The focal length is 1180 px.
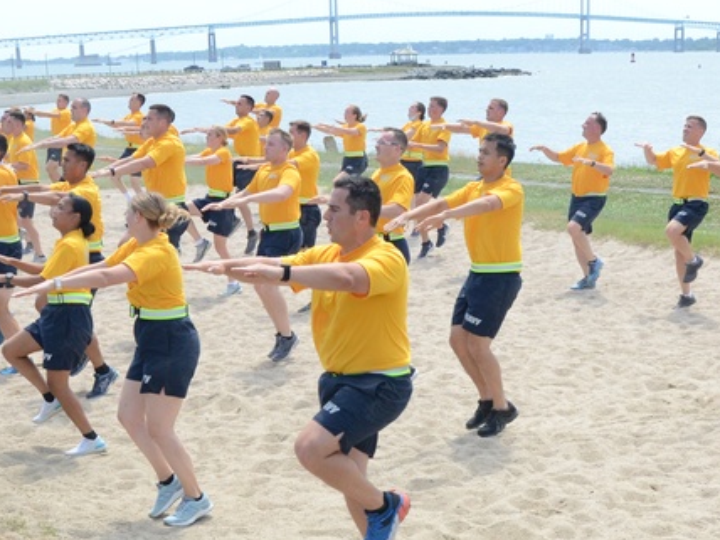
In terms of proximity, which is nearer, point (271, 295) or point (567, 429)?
point (567, 429)

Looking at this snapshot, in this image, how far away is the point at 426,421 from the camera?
9404 mm

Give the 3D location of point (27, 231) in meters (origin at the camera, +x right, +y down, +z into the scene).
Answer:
(-4.70, -0.54, 16.89)

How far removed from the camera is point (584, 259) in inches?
545

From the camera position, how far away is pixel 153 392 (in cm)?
724

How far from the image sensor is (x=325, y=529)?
7230mm

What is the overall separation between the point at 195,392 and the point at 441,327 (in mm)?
3110

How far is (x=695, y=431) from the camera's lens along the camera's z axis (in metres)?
8.83

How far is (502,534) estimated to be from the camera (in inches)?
277

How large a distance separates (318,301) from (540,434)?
3.43 m

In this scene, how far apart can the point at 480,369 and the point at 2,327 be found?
4.54 meters

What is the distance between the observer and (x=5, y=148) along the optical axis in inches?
462

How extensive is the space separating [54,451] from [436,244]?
29.3ft

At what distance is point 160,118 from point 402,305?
7166mm

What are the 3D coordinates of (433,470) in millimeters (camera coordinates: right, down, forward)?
(518, 1416, 8303)

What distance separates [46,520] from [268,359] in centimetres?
436

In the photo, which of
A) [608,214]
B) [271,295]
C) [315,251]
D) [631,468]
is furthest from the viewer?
[608,214]

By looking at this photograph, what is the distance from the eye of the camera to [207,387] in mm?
10634

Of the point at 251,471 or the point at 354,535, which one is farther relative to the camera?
the point at 251,471

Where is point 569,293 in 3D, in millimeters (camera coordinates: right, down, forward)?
(2431, 276, 13735)

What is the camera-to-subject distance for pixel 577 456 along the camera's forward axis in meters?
8.37

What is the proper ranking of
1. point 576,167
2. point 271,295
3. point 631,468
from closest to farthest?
point 631,468 < point 271,295 < point 576,167

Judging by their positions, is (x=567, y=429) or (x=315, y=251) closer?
(x=315, y=251)
